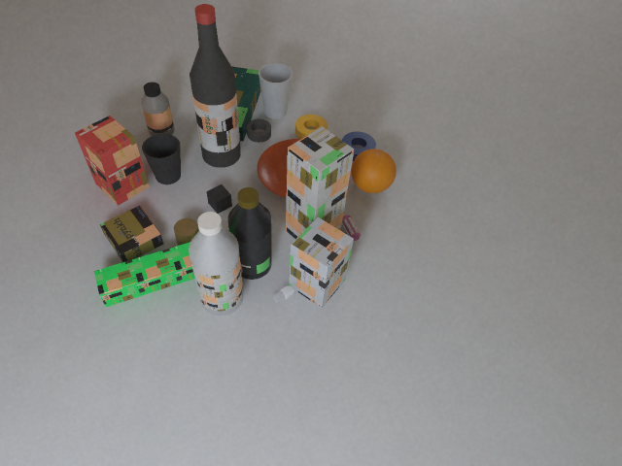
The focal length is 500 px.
How much distance separates the camera from the screwdriver at pixel (350, 227)? -> 0.881m
Camera-to-box at pixel (317, 181) range? -> 0.725m
Along the viewing direction, how far away is the point at (147, 296)? -> 0.798m
Would you say the point at (362, 101) lies more than 0.6m from where the camera is? -> yes
Which object lies further away from the lens, the point at (186, 317) or the point at (575, 72)? -> the point at (575, 72)
